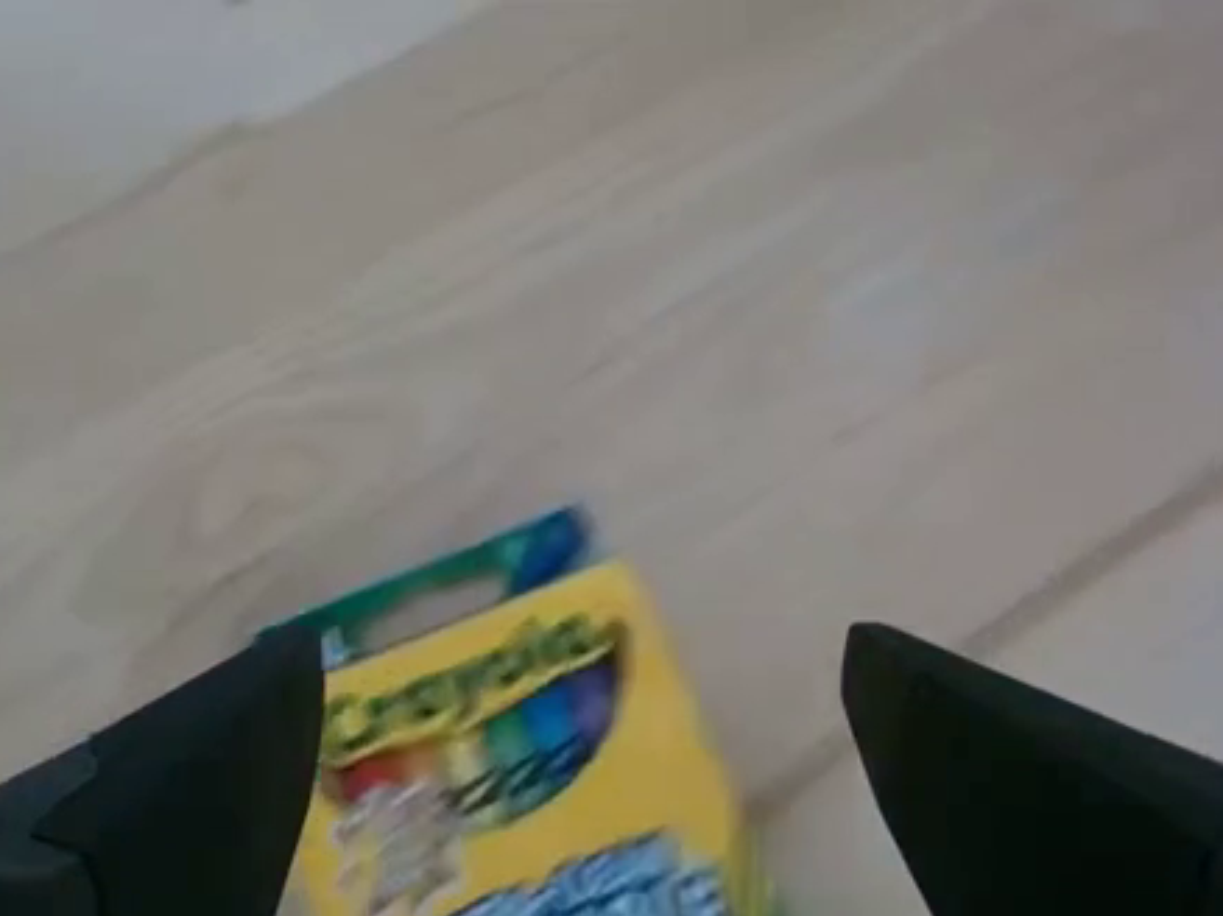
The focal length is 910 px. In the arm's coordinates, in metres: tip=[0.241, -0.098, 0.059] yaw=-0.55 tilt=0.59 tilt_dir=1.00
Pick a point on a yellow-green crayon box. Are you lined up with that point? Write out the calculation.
Yellow-green crayon box: pixel (529, 861)
Spot straight below the gripper: (564, 690)
Offset right in the image ≈ -0.006 m
Offset up in the image ≈ -0.028 m
Image right, in the arm's axes = (cos(yaw), sin(yaw)) = (cos(-0.55), sin(-0.55)) = (0.853, -0.523)
Image up, in the arm's axes = (-sin(yaw), cos(yaw)) = (0.523, 0.853)
Move = offset right · image right + offset up · image up = -0.006 · (0.853, -0.523) + (-0.028) · (0.523, 0.853) = (-0.020, -0.021) m
New position = tip + move = (0.241, -0.098) + (-0.020, -0.021) = (0.221, -0.119) m
Length of the move = √((-0.020)² + (-0.021)²) = 0.029 m
Lined up (within 0.02 m)? 0.029 ≥ 0.02, so no
